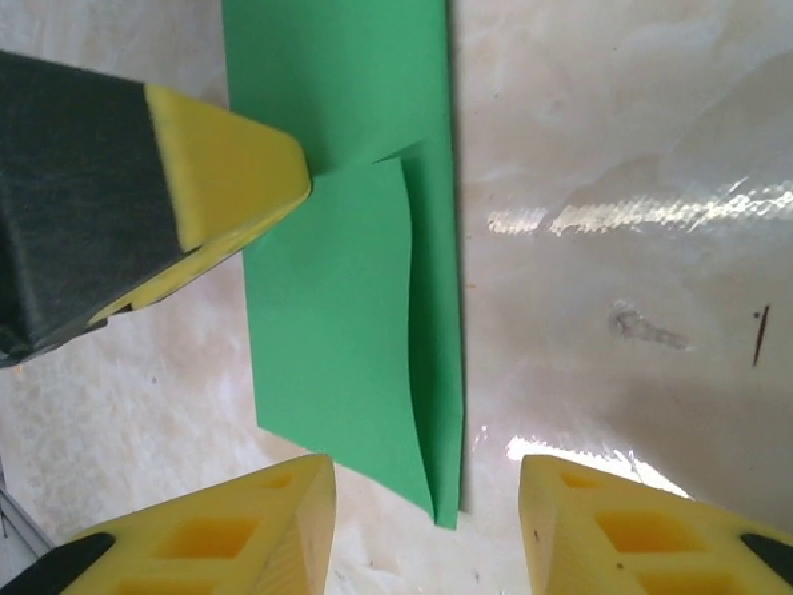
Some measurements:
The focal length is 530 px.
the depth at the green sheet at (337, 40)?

about 13.6cm

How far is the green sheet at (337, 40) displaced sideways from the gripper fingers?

left by 2.3cm

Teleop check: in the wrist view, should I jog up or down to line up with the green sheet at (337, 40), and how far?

up by 6.9cm

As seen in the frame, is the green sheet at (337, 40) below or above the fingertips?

above

